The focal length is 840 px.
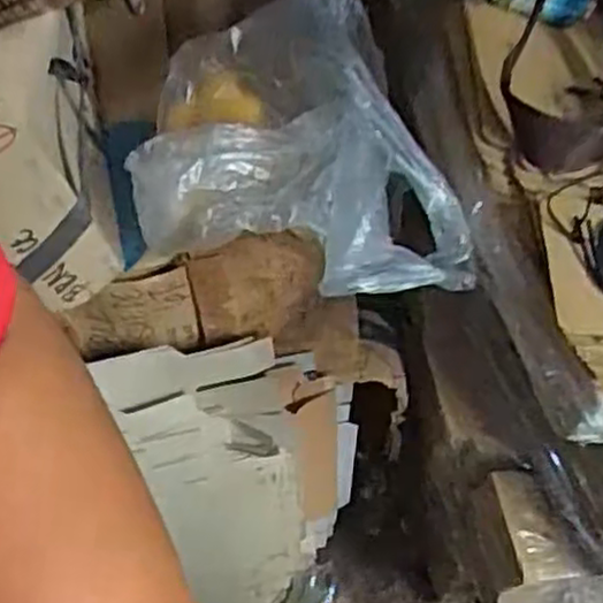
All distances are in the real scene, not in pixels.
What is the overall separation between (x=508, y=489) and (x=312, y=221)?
276mm

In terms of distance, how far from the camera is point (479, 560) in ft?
2.226

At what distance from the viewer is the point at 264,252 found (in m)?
0.536

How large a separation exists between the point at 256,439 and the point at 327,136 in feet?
0.764

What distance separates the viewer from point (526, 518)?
58.6 cm

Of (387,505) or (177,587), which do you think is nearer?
(177,587)

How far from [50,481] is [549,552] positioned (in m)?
0.425

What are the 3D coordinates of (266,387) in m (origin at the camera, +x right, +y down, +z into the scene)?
(-0.025, 0.062, 0.600)

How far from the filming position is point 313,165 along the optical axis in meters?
0.463

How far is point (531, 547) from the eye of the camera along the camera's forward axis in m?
0.575

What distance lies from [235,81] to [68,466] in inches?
12.70

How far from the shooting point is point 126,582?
244 millimetres

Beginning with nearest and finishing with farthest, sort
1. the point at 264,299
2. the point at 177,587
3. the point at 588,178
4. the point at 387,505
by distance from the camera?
1. the point at 177,587
2. the point at 588,178
3. the point at 264,299
4. the point at 387,505

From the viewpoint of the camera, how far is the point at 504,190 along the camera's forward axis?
17.57 inches

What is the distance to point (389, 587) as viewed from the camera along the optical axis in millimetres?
762

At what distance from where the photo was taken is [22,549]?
0.243 meters

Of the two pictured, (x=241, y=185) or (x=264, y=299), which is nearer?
(x=241, y=185)

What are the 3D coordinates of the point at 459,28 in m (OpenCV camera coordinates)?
(0.091, -0.156, 0.512)

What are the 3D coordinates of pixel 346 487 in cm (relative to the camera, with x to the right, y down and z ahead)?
(4.0, 16.7, 74.3)

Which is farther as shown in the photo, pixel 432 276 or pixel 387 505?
pixel 387 505

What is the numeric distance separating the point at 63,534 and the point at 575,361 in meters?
0.248

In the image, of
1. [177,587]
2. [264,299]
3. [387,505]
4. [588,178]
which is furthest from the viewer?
[387,505]

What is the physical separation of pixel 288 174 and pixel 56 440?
9.75 inches
